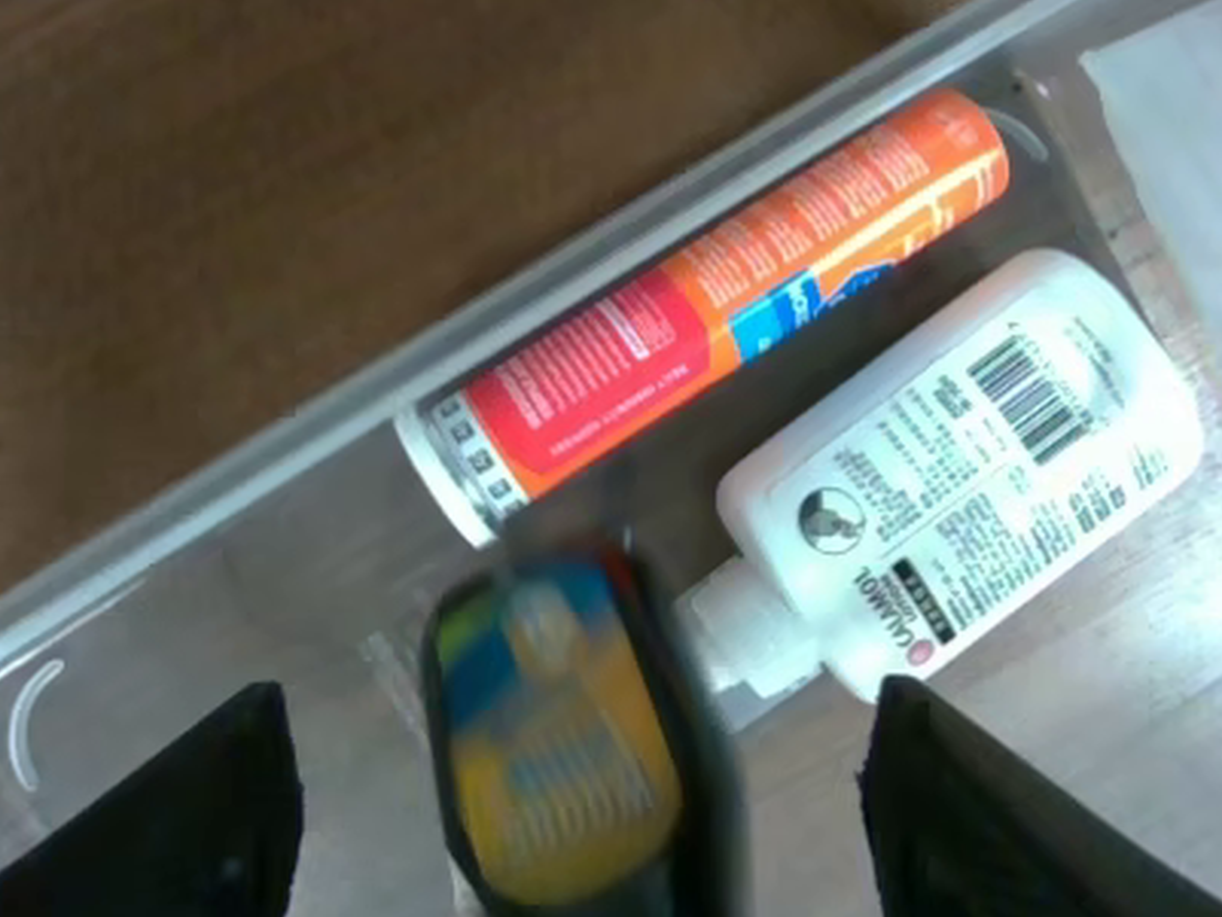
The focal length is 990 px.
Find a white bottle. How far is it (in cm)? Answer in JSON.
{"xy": [970, 473], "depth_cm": 20.5}
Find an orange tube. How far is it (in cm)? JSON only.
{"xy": [726, 293], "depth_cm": 20.2}
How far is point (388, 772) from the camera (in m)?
0.24
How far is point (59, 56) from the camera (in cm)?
21.8
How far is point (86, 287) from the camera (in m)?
0.22
